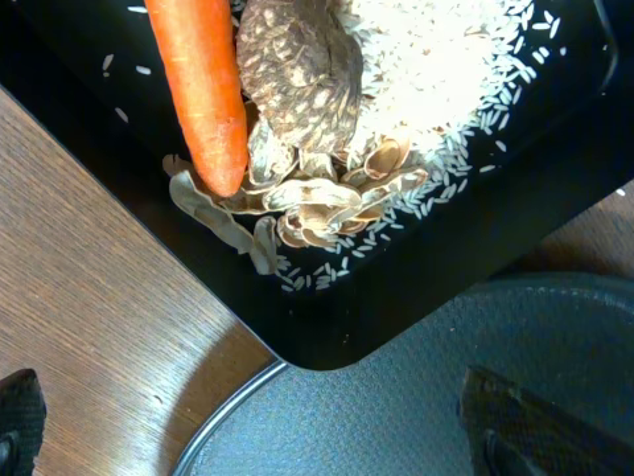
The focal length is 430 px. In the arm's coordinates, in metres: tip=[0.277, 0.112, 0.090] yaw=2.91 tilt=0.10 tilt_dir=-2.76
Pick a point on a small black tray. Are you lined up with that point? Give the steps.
Small black tray: pixel (571, 147)
Where the gripper would land: (234, 240)
Error right in the picture ~ 0.132 m
Error up in the picture ~ 0.037 m
Picture right, in the arm's axes = (cos(yaw), sin(yaw)) = (cos(2.91), sin(2.91)) = (-0.973, 0.230)
Picture up, in the arm's axes = (-sin(yaw), cos(yaw)) = (-0.230, -0.973)
Move = error right * picture right + error up * picture up = 0.132 * (-0.973, 0.230) + 0.037 * (-0.230, -0.973) = (-0.137, -0.006) m
New position = tip + move = (0.277, 0.112) + (-0.137, -0.006) = (0.140, 0.106) m
Length of the move = sqrt((-0.137)**2 + (-0.006)**2) = 0.137 m
Lined up (within 0.02 m)? 0.137 >= 0.02, so no
